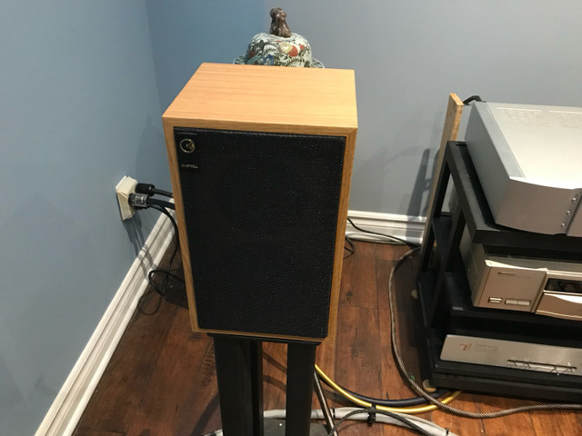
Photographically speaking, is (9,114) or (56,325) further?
(56,325)

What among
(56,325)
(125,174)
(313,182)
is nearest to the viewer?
(313,182)

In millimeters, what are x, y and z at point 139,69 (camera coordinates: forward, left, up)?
(1214, 390, 383)

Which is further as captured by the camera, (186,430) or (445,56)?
(445,56)

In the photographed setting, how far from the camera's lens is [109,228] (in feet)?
3.68

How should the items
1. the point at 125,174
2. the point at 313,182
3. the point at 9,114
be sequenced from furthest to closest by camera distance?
the point at 125,174
the point at 9,114
the point at 313,182

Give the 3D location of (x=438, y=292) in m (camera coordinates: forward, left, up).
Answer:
(1.05, -0.33, -0.16)

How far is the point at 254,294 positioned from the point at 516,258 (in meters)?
0.54

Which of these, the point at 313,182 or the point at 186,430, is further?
the point at 186,430

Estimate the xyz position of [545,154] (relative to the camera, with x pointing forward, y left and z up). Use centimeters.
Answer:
(80, -43, 11)

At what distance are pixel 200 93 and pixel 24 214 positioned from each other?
47 centimetres

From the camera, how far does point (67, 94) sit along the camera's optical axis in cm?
91

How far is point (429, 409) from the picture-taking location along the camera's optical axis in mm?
1043

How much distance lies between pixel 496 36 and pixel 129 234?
1.05 meters

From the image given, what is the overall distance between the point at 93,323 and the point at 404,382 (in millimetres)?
734

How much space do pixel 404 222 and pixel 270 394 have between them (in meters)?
0.71

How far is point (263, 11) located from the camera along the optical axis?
1197 mm

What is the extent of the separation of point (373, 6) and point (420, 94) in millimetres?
261

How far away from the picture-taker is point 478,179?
936 mm

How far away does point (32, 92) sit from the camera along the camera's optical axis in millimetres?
808

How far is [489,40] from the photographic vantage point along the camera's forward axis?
46.2 inches

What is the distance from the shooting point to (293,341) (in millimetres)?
625

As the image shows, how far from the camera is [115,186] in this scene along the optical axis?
44.6 inches
